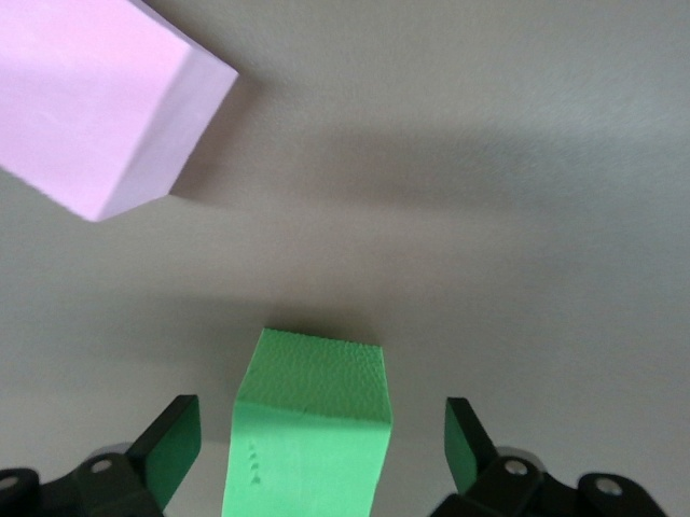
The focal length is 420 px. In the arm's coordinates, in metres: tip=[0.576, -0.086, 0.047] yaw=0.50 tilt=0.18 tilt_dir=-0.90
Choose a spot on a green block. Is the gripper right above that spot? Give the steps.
Green block: pixel (311, 432)
Where the gripper would land: (322, 420)
Offset right in the image ~ -0.004 m
Offset up in the image ~ 0.003 m
Image right, in the arm's axes = (cos(yaw), sin(yaw)) = (cos(0.50), sin(0.50)) = (0.878, 0.479)
Image up, in the arm's axes = (-sin(yaw), cos(yaw)) = (-0.479, 0.878)
Move = offset right * image right + offset up * image up = -0.004 * (0.878, 0.479) + 0.003 * (-0.479, 0.878) = (-0.005, 0.001) m
New position = tip + move = (0.576, -0.086) + (-0.005, 0.001) = (0.571, -0.085) m
Distance to move = sqrt((-0.005)**2 + 0.001**2) = 0.005 m
Lined up (within 0.02 m)? 0.005 < 0.02, so yes
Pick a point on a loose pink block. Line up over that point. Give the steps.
Loose pink block: pixel (102, 97)
Where the gripper would land: (322, 420)
Offset right in the image ~ -0.058 m
Offset up in the image ~ 0.118 m
Image right, in the arm's axes = (cos(yaw), sin(yaw)) = (cos(0.50), sin(0.50)) = (0.878, 0.479)
Image up, in the arm's axes = (-sin(yaw), cos(yaw)) = (-0.479, 0.878)
Move = offset right * image right + offset up * image up = -0.058 * (0.878, 0.479) + 0.118 * (-0.479, 0.878) = (-0.107, 0.076) m
New position = tip + move = (0.576, -0.086) + (-0.107, 0.076) = (0.469, -0.010) m
Distance to move = sqrt((-0.107)**2 + 0.076**2) = 0.131 m
Lined up already (within 0.02 m)? 0.131 >= 0.02, so no
